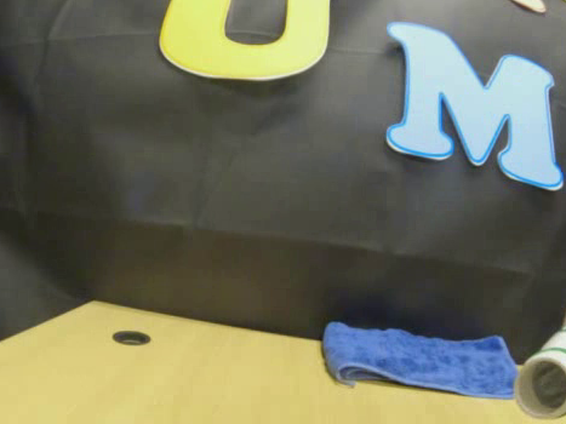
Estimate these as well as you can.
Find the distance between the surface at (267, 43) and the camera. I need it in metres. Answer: 0.661 metres
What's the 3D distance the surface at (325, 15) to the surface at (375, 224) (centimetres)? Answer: 47.1 centimetres
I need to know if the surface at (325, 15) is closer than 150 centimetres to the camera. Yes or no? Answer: yes
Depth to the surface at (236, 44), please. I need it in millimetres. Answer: 653 millimetres
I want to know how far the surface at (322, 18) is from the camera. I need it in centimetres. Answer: 66.8 centimetres
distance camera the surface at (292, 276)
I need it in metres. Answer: 0.644 metres
